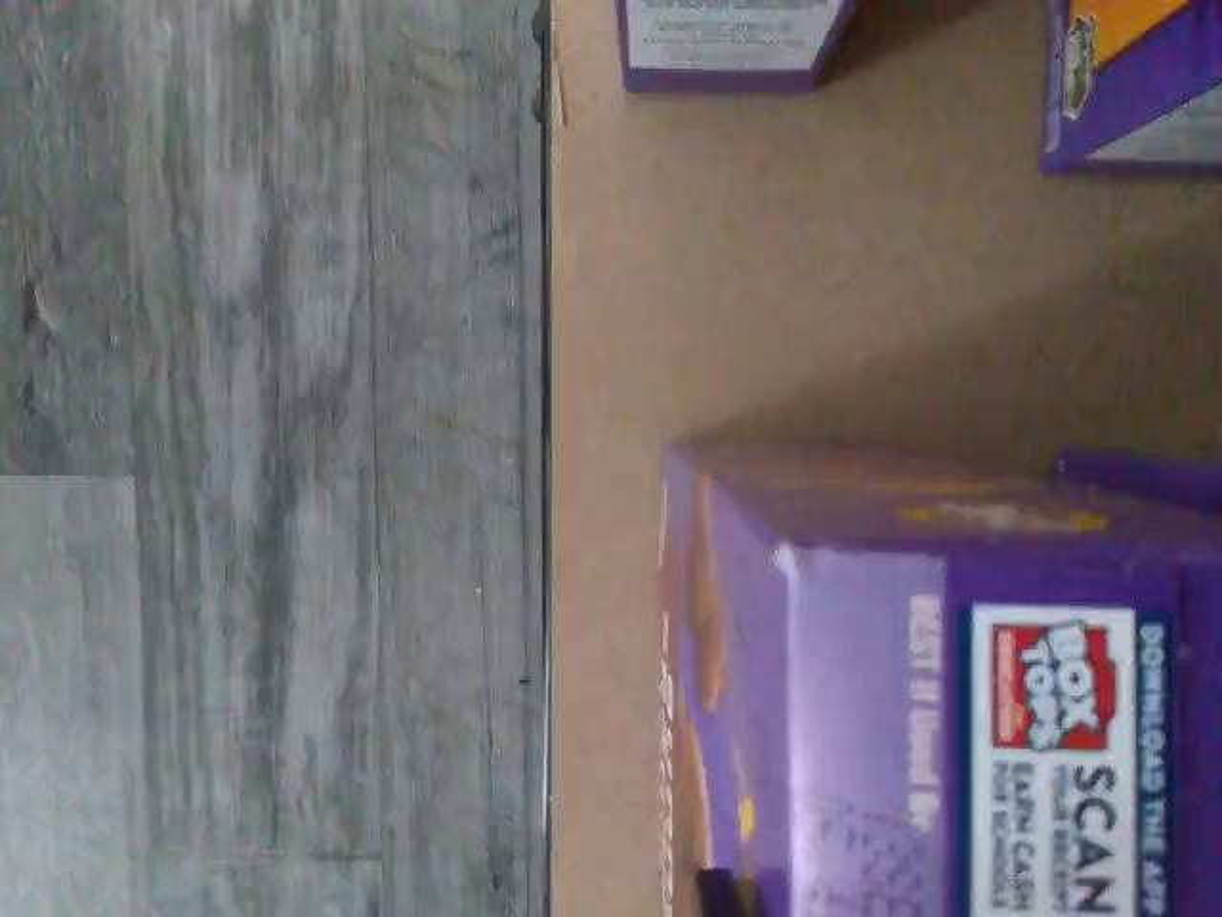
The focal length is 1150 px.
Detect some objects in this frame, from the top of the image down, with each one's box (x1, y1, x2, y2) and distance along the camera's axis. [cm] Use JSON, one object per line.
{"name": "purple cardboard box", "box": [1041, 0, 1222, 172], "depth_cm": 23.3}
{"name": "purple cardboard box", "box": [617, 0, 853, 92], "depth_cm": 24.8}

